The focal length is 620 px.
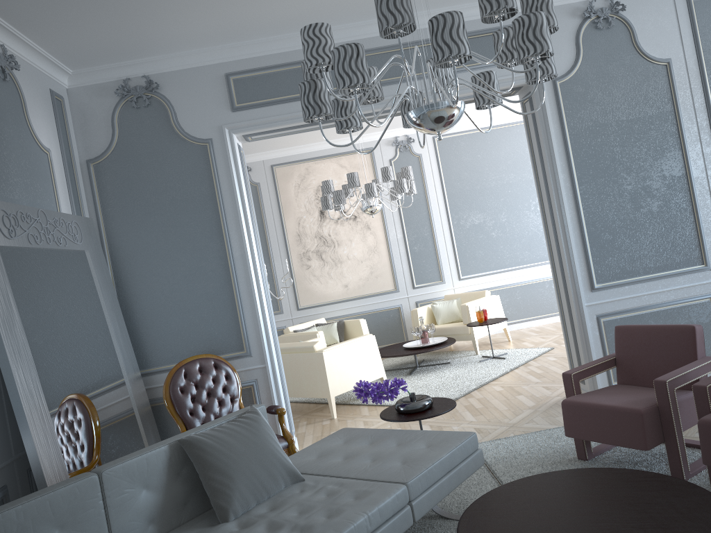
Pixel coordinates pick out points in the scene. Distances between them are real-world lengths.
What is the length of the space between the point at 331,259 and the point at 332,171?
1093 mm

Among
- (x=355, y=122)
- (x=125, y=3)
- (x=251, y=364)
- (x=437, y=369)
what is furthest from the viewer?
(x=437, y=369)

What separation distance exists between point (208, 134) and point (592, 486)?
3012mm

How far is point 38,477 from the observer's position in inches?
97.5

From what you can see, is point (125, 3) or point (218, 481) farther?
point (125, 3)

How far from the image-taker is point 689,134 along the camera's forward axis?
413 centimetres

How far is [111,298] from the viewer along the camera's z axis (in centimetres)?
379

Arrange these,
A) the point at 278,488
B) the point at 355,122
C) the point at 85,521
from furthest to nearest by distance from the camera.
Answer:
the point at 355,122 > the point at 278,488 > the point at 85,521

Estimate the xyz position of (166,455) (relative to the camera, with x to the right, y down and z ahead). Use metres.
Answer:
(-0.71, 0.76, 2.33)

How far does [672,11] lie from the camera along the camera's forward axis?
414 centimetres

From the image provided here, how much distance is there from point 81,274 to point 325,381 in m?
2.21

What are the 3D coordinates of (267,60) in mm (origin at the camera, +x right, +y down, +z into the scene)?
(-576, -1279, 4036)

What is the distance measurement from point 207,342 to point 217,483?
179 cm

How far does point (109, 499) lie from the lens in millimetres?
2133

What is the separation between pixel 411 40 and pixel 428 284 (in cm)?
408

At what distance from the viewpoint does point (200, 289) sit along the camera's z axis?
13.1ft

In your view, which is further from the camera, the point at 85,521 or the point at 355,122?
the point at 355,122

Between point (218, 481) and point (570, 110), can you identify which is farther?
point (570, 110)

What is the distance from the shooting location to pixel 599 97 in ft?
13.5

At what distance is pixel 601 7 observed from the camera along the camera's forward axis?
4101mm

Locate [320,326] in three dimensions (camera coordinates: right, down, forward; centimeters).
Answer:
(-41, 82, 712)

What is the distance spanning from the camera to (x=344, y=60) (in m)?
2.00

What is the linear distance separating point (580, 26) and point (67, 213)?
3484 millimetres
